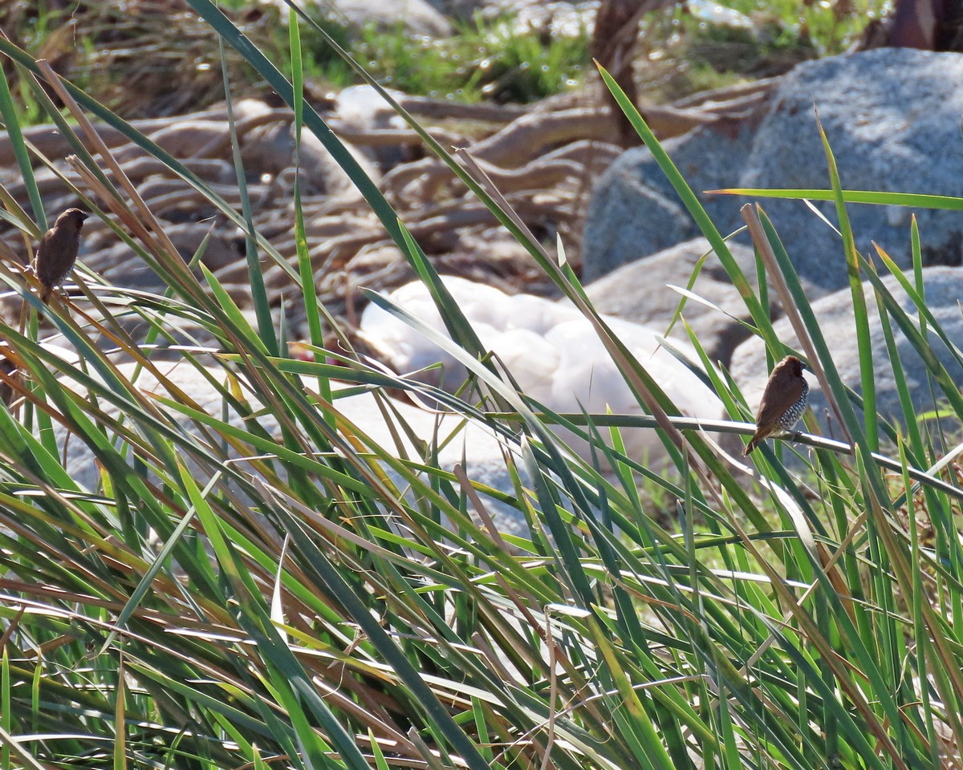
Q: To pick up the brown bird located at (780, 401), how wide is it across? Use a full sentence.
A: Width-wise, the brown bird located at (780, 401) comes in at 0.04 meters.
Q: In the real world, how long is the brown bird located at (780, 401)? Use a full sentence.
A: The longest measurement of the brown bird located at (780, 401) is around 0.10 meters.
